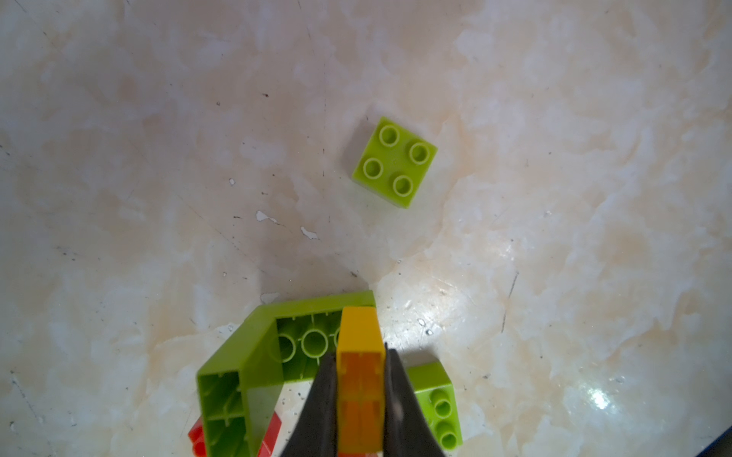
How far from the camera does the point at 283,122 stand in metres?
0.142

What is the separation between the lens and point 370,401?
0.072 meters

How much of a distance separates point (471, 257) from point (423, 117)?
79 mm

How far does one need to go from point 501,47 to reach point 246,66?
0.141m

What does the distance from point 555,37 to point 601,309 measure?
146 mm

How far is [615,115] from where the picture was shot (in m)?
0.143

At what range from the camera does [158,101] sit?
141 millimetres

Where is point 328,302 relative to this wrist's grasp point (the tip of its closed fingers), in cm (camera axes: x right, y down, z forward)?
(-1.6, -1.0, 4.0)

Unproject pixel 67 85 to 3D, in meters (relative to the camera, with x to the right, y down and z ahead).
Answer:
(-0.159, -0.069, 0.140)

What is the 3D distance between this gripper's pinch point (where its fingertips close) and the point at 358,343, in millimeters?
18

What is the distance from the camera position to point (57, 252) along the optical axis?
144mm

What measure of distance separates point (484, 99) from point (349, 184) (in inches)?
3.44

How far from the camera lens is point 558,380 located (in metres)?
0.150

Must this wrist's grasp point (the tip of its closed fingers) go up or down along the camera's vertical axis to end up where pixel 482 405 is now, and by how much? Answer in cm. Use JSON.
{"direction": "down", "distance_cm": 5.1}

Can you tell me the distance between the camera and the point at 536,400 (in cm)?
15.1

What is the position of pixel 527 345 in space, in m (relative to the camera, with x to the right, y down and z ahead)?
(0.099, 0.068, 0.149)

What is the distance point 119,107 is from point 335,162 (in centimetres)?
12.2

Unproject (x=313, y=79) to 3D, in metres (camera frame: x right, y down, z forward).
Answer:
(-0.024, -0.072, 0.141)

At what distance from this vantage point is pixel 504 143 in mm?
143

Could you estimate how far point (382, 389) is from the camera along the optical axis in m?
0.072

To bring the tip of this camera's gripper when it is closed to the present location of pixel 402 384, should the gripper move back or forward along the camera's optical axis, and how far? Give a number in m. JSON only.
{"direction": "back", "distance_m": 0.026}

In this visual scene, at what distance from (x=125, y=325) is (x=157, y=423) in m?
0.057
